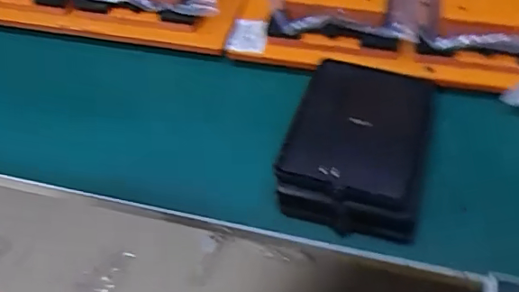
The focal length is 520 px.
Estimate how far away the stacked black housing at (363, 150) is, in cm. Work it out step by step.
Opposite edges: (367, 67), (341, 235)
Actual size ≈ 15.7 cm
Apparent size = √((367 - 341)² + (235 - 67)²) = 170 px
Depth = focal length · actual size / apparent size = 520 · 15.7 / 170 = 48.0 cm
